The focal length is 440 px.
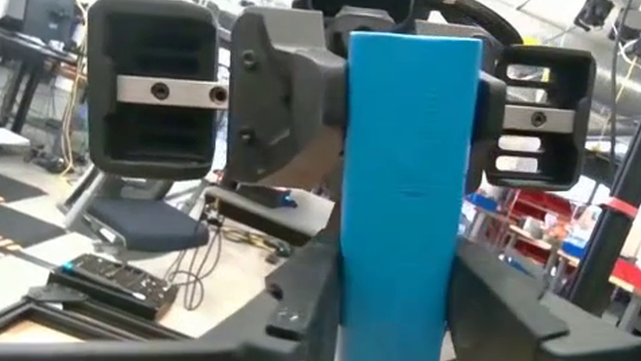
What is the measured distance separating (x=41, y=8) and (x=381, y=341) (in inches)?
166.31

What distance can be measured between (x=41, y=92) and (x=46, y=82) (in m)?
0.157

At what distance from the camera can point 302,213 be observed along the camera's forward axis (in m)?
1.238

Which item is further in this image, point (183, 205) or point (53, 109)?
point (53, 109)

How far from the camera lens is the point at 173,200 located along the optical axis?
2.439 meters

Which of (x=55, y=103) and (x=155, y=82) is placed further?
(x=55, y=103)

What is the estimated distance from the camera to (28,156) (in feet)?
12.137

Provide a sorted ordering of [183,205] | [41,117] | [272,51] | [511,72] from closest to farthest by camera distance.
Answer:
[272,51], [511,72], [183,205], [41,117]

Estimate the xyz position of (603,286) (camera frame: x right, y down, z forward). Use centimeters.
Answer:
(39.0, 14.6, 56.5)

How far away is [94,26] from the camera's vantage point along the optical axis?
0.481ft

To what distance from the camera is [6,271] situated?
216.2 centimetres

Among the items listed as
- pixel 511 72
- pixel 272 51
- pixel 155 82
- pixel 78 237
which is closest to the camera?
pixel 272 51

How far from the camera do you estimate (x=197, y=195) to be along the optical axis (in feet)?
8.590

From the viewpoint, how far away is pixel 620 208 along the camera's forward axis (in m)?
0.561

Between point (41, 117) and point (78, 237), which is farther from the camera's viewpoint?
point (41, 117)

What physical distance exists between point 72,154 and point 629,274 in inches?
179.58

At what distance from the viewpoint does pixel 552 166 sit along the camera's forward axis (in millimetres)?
175

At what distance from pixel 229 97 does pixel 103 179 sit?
197.8cm

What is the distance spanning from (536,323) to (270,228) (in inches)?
42.85

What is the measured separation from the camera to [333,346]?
0.276ft

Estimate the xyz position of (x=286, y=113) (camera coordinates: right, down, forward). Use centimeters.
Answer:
(-1.0, -2.1, 13.7)

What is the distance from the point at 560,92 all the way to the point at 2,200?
133.57 inches

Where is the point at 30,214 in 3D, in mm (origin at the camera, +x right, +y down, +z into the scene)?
(-1774, 211, 2818)
